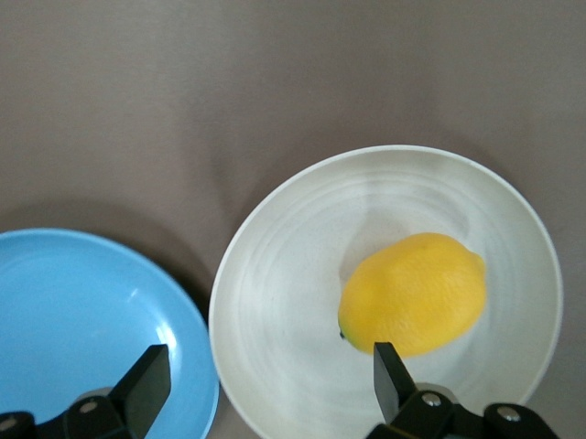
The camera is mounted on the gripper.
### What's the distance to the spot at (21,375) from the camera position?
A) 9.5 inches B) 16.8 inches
A) 9.5 inches

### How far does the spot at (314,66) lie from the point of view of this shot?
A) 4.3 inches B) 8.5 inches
B) 8.5 inches

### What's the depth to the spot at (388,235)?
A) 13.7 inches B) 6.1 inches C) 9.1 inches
C) 9.1 inches

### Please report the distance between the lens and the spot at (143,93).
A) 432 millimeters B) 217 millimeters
B) 217 millimeters

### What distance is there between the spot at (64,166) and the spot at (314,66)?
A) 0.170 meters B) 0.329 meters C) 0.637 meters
A) 0.170 meters

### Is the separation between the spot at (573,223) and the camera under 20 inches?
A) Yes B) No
A) Yes

